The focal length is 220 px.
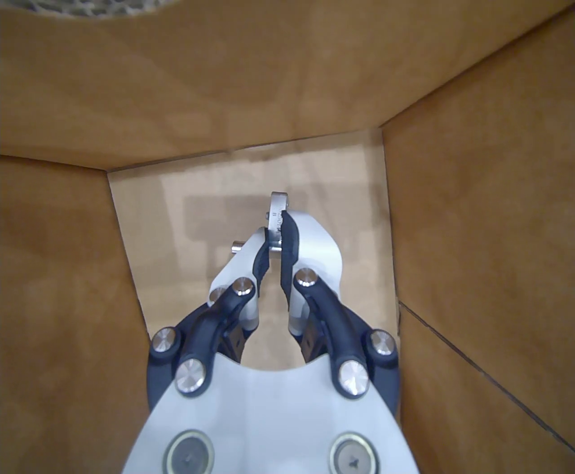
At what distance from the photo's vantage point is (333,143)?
0.163 meters

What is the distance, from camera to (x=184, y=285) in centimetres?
17.7

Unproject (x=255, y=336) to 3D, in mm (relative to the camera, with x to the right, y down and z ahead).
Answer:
(-21, 92, 184)

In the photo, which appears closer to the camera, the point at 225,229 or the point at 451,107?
the point at 451,107

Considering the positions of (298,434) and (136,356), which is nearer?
(298,434)

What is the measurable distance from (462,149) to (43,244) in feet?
0.752

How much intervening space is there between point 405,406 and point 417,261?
157 millimetres

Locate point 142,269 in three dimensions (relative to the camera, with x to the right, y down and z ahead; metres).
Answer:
(-0.115, 0.033, 0.176)

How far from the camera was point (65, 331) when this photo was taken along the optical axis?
123 millimetres

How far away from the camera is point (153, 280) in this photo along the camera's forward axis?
0.581 feet

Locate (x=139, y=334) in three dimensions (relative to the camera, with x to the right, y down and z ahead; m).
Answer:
(-0.122, 0.090, 0.181)

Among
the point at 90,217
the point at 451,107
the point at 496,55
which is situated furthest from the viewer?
the point at 90,217

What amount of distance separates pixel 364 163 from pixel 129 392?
26.1 cm

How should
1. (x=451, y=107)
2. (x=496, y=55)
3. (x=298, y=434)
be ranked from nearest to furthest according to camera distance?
1. (x=298, y=434)
2. (x=496, y=55)
3. (x=451, y=107)

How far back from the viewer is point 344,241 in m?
0.173

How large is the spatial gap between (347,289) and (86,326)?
190mm

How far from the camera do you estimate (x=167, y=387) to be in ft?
0.198

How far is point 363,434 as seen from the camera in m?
0.048

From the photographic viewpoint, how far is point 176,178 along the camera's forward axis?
0.541ft

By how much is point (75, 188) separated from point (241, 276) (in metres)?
0.140

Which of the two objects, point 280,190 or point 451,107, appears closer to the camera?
point 451,107

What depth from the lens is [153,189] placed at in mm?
166

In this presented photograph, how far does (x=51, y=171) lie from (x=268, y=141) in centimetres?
14.0
